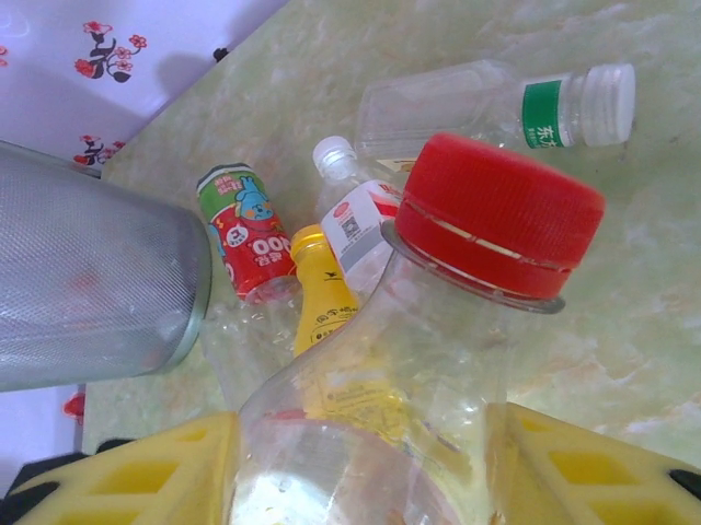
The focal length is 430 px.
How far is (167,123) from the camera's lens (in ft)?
2.030

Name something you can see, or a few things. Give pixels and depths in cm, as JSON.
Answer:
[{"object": "bottle", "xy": [493, 219], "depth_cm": 7.3}]

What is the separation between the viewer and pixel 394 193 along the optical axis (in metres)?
0.289

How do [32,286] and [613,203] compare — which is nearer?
[613,203]

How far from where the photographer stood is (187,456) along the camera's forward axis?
0.232 feet

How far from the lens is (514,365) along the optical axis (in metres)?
0.263

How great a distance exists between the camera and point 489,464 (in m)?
0.087

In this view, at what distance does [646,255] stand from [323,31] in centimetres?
35.9

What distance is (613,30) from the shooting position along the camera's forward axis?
10.11 inches

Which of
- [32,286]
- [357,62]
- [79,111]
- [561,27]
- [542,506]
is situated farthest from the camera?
[79,111]

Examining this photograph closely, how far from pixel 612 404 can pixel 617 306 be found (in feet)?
0.173

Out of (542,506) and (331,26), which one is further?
(331,26)

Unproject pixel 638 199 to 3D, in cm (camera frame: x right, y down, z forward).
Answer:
(15.8, -3.5, 23.5)

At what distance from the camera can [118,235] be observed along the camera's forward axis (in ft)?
1.360

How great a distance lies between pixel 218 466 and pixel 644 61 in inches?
11.70

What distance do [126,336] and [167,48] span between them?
0.373 m

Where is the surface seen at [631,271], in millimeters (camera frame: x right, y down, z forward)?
(153, 5, 232)

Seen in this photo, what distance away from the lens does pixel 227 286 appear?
18.11 inches
